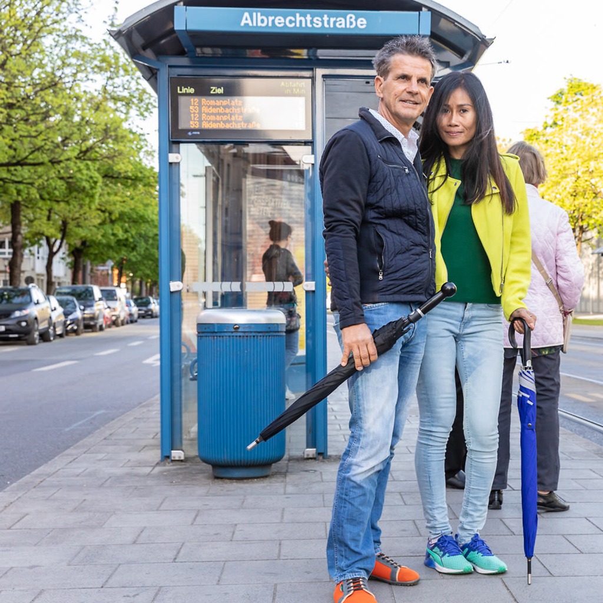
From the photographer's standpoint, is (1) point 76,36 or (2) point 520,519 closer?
(2) point 520,519

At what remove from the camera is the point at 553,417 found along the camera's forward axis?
4.68m

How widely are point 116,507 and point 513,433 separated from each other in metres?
3.65

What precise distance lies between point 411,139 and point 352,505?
1.42m

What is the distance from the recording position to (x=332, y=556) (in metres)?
3.27

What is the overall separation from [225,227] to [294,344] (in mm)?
928

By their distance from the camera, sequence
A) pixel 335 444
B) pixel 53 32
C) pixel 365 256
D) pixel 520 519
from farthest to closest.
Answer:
pixel 53 32 > pixel 335 444 > pixel 520 519 > pixel 365 256

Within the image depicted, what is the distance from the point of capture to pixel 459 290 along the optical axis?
140 inches

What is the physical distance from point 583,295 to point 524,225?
4989 centimetres

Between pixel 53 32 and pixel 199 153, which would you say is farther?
pixel 53 32

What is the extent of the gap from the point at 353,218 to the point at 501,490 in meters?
2.26

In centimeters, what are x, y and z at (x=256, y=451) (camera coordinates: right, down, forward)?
(-27, 91, 532)

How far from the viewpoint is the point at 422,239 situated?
327 cm

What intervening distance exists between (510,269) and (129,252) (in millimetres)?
45257

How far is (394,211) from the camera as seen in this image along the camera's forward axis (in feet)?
10.5

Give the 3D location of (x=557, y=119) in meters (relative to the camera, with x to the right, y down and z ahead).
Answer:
(10.28, -7.32, 35.38)

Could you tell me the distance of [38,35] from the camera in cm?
2223

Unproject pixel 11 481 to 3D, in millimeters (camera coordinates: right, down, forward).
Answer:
(-1984, 1235, 6023)

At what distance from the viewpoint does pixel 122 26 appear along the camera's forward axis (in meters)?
5.37

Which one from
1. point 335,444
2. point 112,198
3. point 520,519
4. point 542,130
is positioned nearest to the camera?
point 520,519

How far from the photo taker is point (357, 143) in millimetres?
3156

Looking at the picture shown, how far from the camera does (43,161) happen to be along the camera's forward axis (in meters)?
23.2

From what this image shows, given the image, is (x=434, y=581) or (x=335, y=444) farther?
(x=335, y=444)
